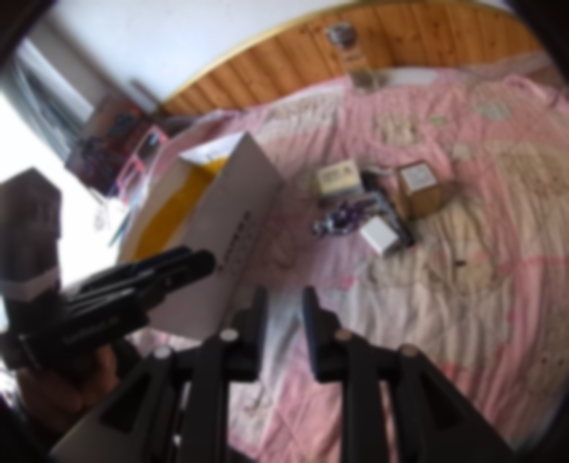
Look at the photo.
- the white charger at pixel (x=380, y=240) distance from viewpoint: 232 mm
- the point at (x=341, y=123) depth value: 405 mm
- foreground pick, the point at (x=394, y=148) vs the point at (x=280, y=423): the point at (x=280, y=423)
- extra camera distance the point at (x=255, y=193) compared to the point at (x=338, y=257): 70 mm
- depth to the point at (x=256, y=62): 510 mm
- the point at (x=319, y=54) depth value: 439 mm
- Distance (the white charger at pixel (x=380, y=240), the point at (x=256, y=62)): 628 mm
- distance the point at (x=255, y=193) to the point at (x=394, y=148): 242 mm
